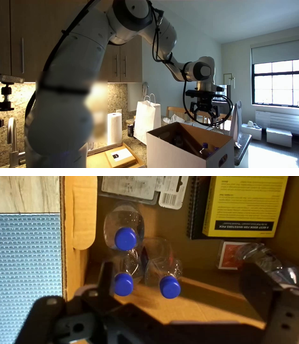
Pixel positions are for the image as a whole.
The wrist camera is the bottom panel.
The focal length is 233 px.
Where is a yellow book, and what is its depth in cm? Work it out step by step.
Location: (247, 188)
Opposite edges: (211, 178), (285, 190)
Span in the image = √((285 - 211)² + (190 - 178)²) = 75 px
Real span ≈ 14.4 cm
Depth = focal length × real span / span in the image = 233 × 14.4 / 75 = 44.7 cm
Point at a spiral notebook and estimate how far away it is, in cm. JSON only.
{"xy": [196, 197], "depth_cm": 47.7}
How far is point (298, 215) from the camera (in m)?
0.43
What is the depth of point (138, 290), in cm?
42.0
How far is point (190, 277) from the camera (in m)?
0.48
